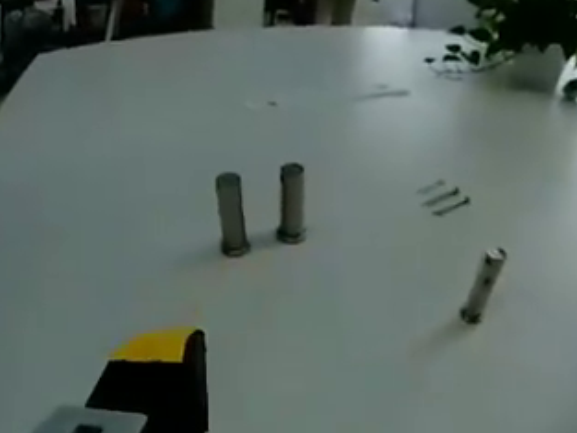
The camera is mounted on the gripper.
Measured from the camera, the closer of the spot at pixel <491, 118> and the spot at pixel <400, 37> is the spot at pixel <491, 118>.
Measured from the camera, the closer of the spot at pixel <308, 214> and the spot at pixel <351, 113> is the spot at pixel <308, 214>.
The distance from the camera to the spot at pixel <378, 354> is 24.0 cm.
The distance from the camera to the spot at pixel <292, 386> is 22.5 cm.
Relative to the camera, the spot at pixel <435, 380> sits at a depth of 22.0 cm.
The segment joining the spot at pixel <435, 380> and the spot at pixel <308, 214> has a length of 19.0 cm.
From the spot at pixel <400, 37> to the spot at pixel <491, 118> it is 64.8 cm.
